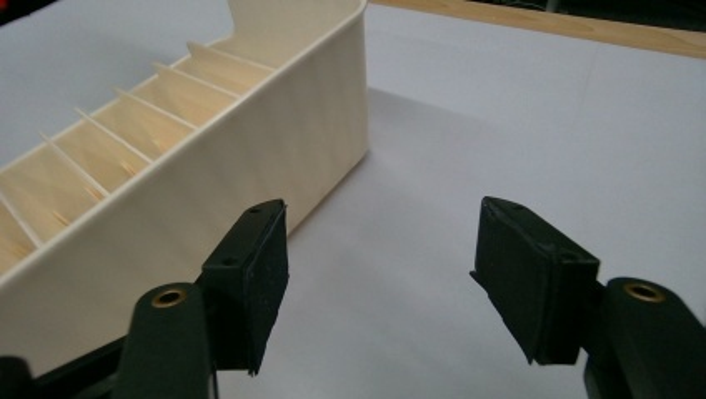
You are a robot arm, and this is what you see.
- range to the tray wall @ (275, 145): 15.5 cm.
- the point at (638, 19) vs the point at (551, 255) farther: The point at (638, 19).
